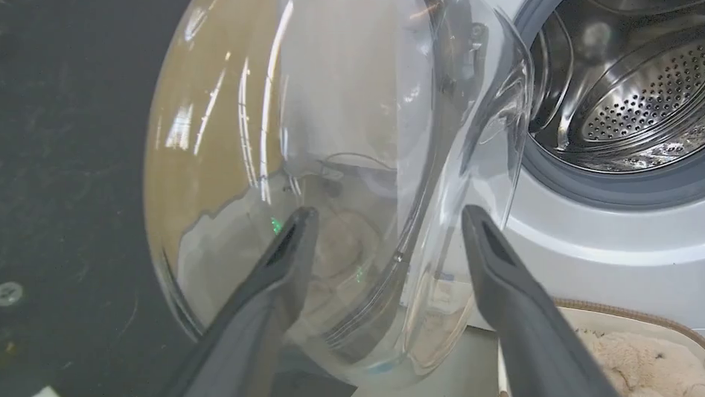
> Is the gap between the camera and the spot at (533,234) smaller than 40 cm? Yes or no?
no
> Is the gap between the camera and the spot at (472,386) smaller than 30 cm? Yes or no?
no
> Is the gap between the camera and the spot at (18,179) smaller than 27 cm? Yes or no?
yes
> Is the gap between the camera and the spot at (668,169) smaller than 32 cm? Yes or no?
no
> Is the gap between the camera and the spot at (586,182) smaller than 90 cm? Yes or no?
yes
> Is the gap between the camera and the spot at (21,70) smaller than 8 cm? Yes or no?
no
